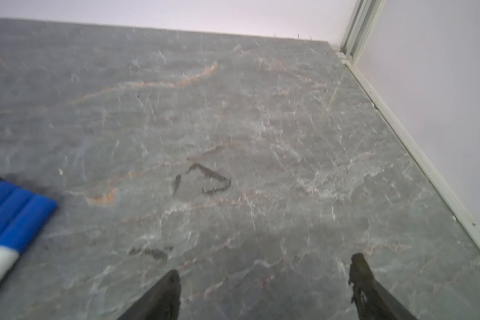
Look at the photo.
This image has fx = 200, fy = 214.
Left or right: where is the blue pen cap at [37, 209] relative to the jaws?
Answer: left
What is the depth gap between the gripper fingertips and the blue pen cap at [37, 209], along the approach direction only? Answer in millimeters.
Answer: 51 mm
